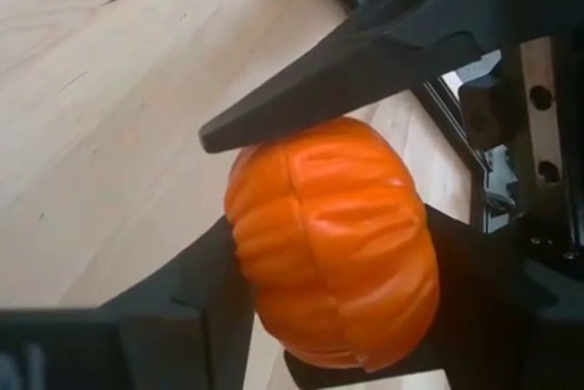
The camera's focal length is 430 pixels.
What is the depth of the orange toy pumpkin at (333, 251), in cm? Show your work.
True size ≈ 3.6 cm
Endpoints: (248, 278), (425, 223)
Size in the image = sqrt((425 - 248)^2 + (278 - 223)^2) = 185 px
Distance from the camera = focal length * true size / size in the image = 430 * 3.6 / 185 = 8.4 cm
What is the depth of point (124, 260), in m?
0.244
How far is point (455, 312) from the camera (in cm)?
7.7
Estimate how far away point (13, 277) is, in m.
0.201
